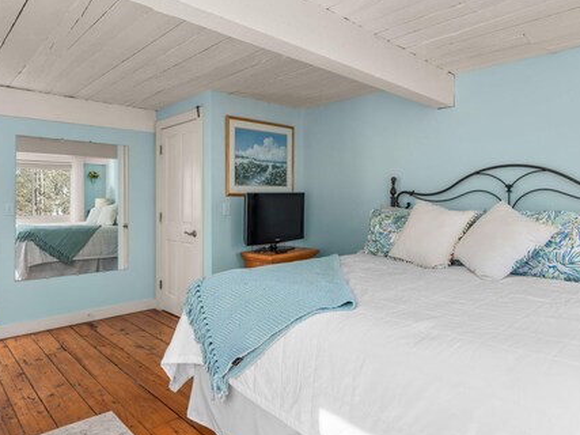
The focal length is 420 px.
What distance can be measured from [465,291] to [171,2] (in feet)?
5.81

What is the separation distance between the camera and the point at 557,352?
1211 millimetres

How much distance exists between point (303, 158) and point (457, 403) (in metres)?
3.60

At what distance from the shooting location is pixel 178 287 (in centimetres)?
425

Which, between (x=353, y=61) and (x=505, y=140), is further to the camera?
(x=505, y=140)

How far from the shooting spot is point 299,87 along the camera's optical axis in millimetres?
3646

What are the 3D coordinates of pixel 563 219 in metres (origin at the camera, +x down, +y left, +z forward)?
(0.01, -1.58, 2.46)

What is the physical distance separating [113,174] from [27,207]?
83 centimetres

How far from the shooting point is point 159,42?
102 inches

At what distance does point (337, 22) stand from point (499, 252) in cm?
152

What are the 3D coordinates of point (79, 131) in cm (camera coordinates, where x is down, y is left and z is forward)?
(-84, 204, 407)

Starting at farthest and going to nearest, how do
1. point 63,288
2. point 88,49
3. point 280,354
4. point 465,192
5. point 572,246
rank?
1. point 63,288
2. point 465,192
3. point 88,49
4. point 572,246
5. point 280,354

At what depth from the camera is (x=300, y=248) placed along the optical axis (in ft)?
14.2

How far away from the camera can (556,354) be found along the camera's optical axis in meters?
1.20

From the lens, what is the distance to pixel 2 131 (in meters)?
3.65

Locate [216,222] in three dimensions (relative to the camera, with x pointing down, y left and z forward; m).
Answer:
(0.04, 0.67, 3.84)

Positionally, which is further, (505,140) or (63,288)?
(63,288)

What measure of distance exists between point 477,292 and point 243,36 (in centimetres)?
159

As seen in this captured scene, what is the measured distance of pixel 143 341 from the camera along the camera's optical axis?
140 inches

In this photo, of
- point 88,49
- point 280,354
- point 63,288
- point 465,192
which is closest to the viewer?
point 280,354

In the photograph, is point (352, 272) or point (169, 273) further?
point (169, 273)

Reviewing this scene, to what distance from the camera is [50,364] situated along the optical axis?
10.1 feet

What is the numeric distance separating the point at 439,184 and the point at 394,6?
1638 mm
